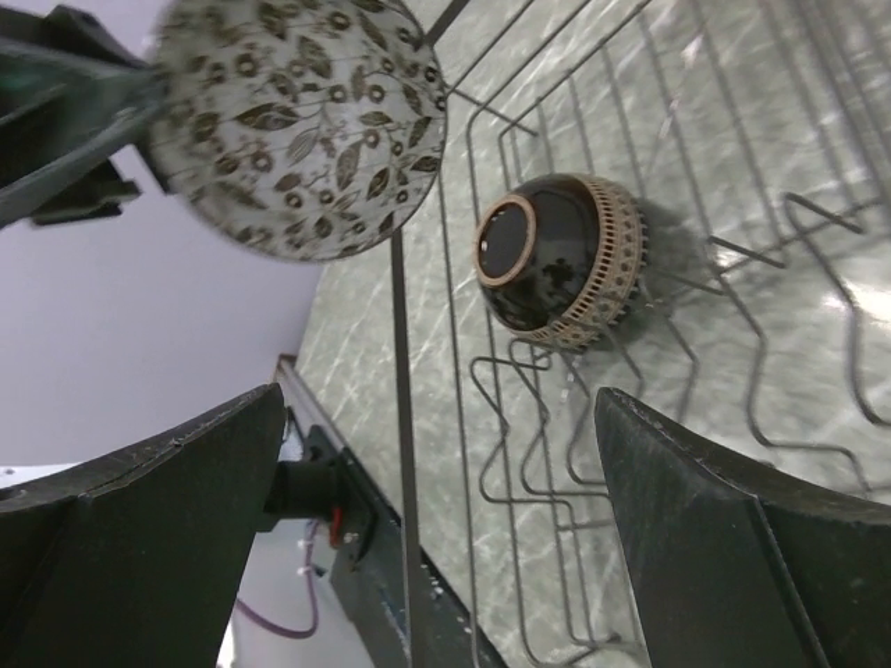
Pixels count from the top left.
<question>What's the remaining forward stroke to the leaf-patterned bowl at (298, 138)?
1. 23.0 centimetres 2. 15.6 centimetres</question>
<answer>2</answer>
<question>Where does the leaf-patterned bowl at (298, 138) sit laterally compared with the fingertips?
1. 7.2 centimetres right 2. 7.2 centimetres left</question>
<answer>2</answer>
